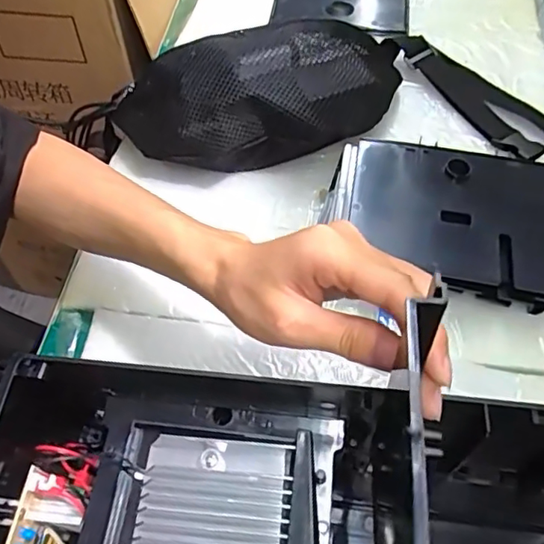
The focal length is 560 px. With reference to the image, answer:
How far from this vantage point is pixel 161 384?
0.294 meters

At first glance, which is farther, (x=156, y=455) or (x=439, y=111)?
(x=439, y=111)

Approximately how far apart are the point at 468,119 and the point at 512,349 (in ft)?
0.777

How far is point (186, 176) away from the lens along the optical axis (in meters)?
0.519

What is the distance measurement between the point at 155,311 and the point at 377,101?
0.901ft

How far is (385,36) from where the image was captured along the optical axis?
0.588m

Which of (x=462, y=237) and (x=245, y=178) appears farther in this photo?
(x=245, y=178)

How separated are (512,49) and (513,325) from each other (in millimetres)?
331

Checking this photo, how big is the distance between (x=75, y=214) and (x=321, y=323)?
0.189m

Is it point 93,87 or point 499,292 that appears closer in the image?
point 499,292

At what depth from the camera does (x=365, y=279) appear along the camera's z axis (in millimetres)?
240

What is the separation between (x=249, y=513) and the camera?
0.279m

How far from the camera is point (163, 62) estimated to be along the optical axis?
0.478 meters

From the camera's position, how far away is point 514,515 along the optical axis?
1.176 ft

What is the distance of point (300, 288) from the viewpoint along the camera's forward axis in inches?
10.32

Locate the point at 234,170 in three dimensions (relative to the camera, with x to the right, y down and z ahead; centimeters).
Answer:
(-3.5, -9.5, 51.3)

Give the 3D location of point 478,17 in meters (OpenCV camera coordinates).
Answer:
(0.233, -0.287, 0.621)

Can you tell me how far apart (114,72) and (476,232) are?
0.464 metres

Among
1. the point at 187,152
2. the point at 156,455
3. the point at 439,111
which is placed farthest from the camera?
the point at 439,111

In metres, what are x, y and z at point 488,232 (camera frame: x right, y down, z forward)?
(0.163, -0.031, 0.425)

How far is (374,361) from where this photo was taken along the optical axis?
9.90 inches

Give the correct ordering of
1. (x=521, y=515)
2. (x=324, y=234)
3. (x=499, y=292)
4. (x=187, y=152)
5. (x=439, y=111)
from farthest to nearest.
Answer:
(x=439, y=111)
(x=187, y=152)
(x=499, y=292)
(x=521, y=515)
(x=324, y=234)

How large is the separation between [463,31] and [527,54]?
7.4cm
